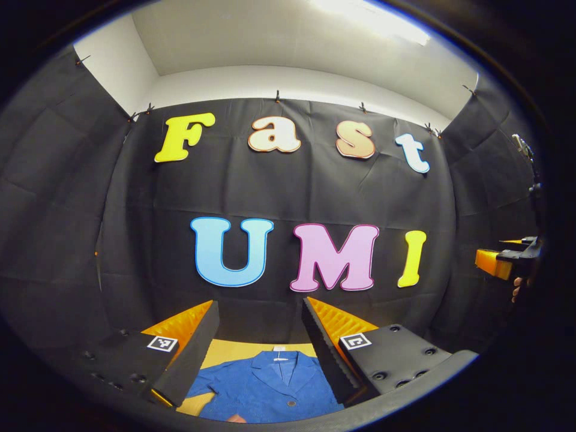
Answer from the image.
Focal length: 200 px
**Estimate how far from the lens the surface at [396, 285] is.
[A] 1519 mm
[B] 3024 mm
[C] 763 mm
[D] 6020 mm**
[C]

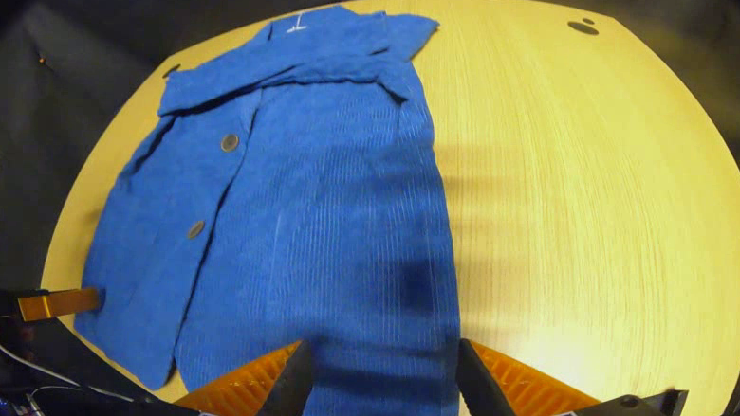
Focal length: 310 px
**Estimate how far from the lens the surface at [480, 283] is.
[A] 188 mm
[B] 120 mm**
[A]

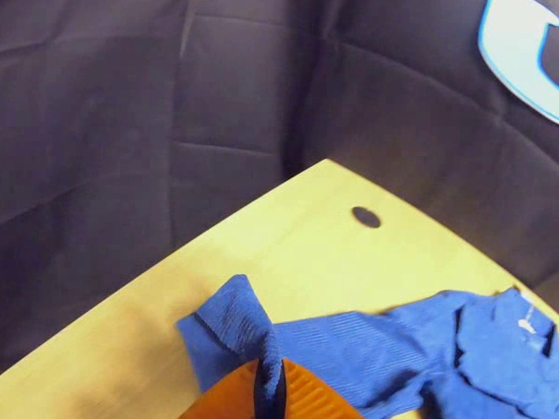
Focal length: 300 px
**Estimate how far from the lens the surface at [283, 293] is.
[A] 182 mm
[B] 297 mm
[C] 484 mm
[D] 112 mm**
[B]

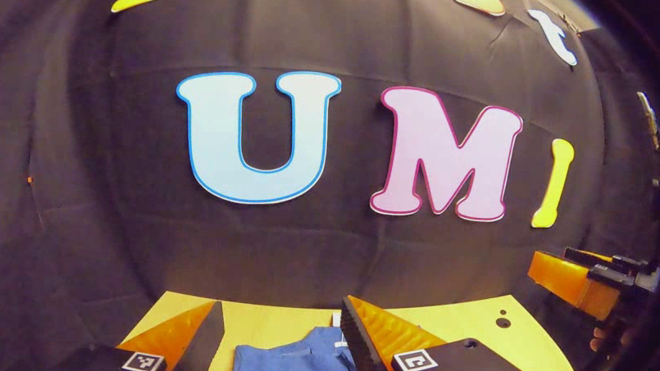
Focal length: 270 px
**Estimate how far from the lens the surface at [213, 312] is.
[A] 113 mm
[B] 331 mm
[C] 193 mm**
[A]

